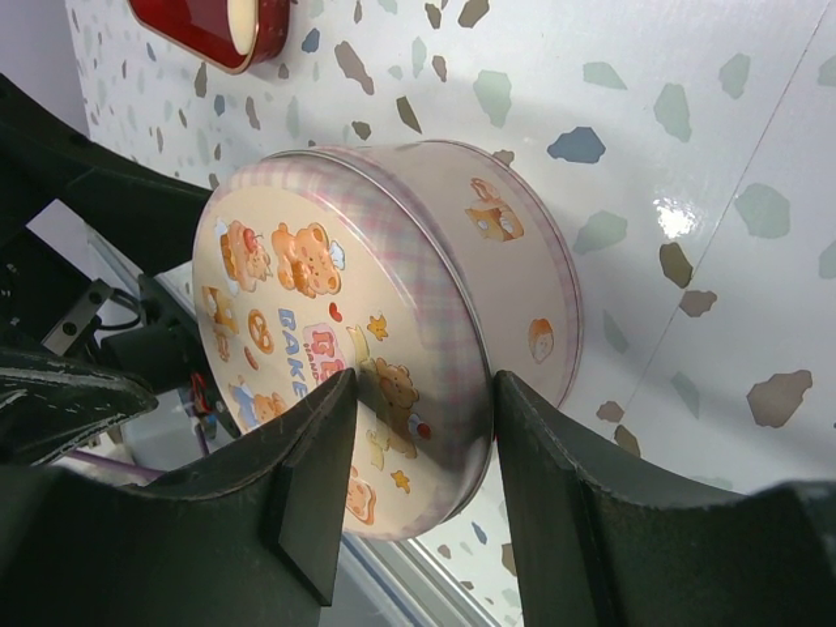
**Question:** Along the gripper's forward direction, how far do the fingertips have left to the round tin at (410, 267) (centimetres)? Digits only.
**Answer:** 1.2

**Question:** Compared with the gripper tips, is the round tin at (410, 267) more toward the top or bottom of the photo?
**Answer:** top

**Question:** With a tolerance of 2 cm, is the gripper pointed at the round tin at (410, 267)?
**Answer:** no

